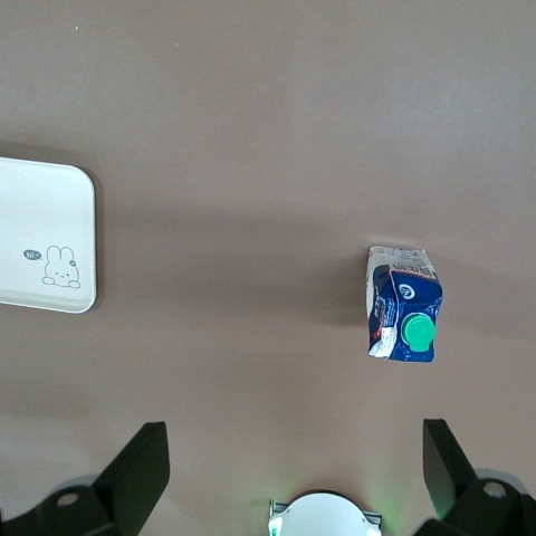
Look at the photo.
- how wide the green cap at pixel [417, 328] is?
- Roughly 3.3 centimetres.
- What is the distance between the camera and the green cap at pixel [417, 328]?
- Close to 41.6 centimetres.
